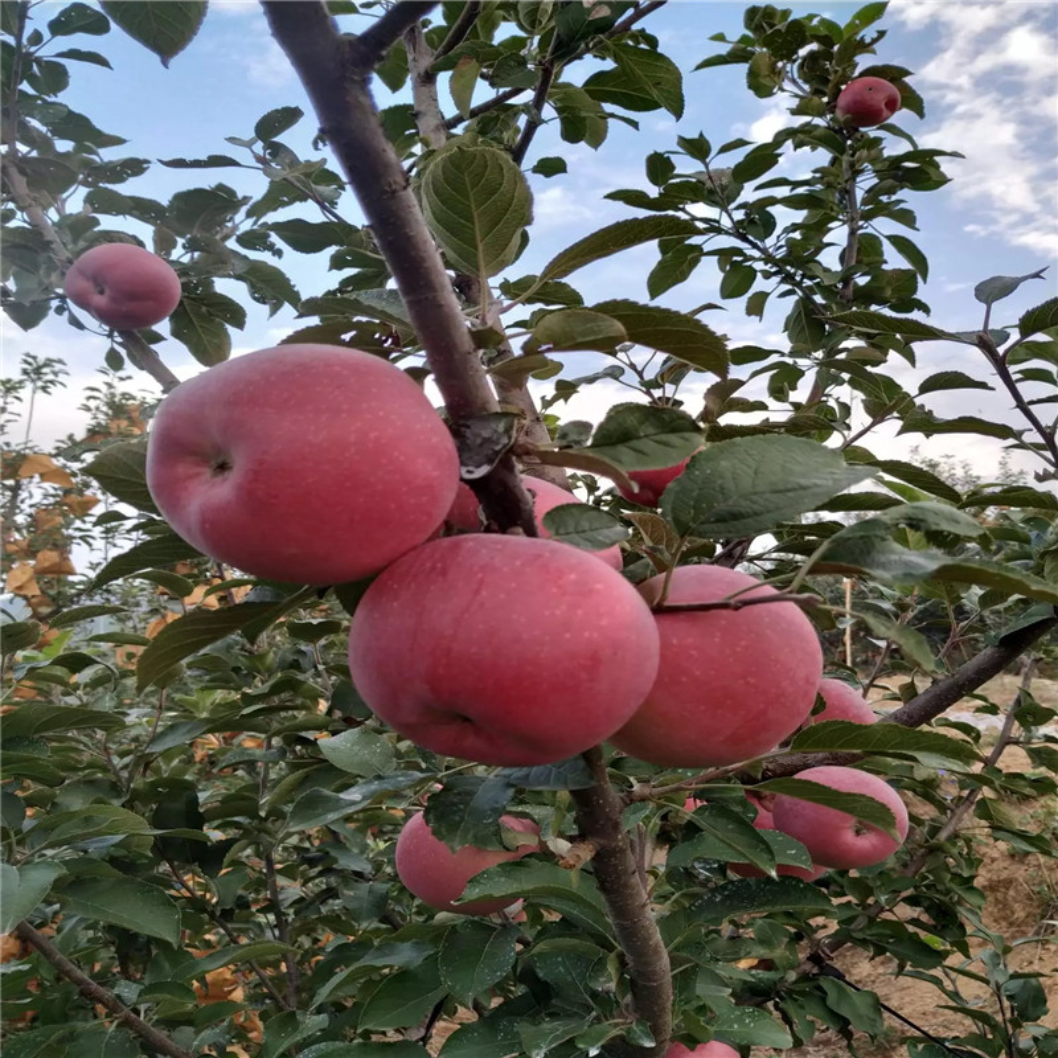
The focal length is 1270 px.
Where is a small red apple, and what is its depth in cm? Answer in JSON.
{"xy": [503, 650], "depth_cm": 34.1}
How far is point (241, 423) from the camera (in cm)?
35.1
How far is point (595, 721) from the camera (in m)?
0.349
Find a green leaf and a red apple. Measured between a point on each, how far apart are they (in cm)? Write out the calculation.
Green leaf: at (754, 486), depth ≈ 37.7 cm
Red apple: at (303, 464), depth ≈ 34.6 cm
Offset in the image plane ≈ 12.8 cm
Depth offset = 37.7 - 34.6 = 3.1 cm
Total distance = √(offset in the image plane² + depth offset²) = √(12.8² + 3.1²) = 13.2 cm
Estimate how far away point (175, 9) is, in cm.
44.7
